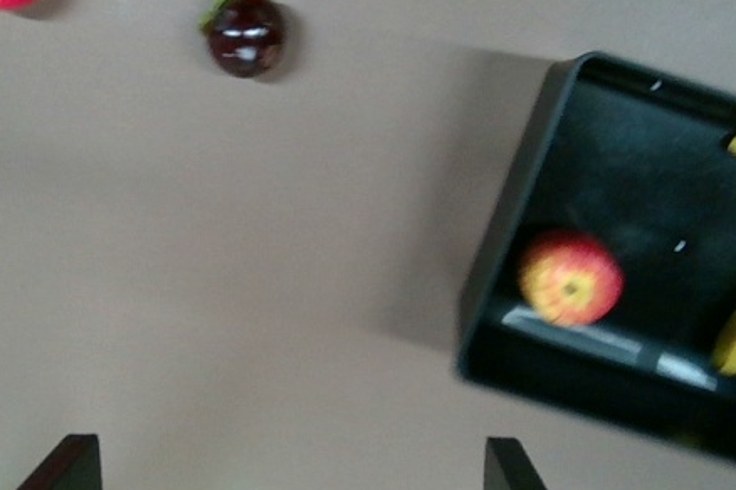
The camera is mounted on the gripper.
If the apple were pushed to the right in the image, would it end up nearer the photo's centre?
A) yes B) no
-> B
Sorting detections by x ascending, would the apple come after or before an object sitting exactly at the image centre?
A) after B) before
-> A
